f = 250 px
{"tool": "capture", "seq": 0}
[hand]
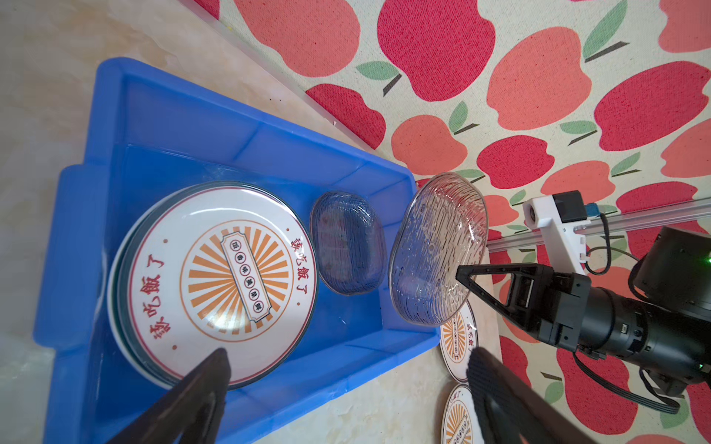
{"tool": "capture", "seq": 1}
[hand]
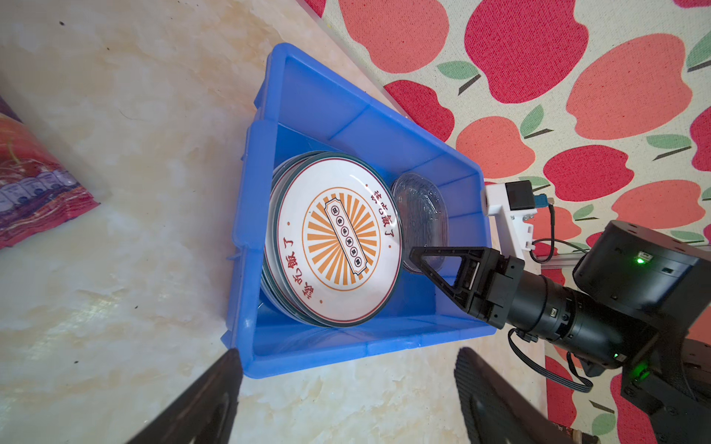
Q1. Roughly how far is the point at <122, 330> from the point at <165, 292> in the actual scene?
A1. roughly 3.5cm

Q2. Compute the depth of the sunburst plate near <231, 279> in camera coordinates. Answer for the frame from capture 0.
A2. roughly 24.4cm

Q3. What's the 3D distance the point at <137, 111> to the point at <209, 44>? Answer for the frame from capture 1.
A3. roughly 10.7cm

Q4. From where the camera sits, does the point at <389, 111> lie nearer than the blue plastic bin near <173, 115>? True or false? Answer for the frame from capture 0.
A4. false

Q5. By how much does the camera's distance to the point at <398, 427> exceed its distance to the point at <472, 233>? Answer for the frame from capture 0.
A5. roughly 8.2cm

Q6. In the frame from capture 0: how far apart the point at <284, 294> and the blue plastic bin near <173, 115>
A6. roughly 19.1cm

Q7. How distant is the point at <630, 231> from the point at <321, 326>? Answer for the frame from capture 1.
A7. roughly 28.2cm

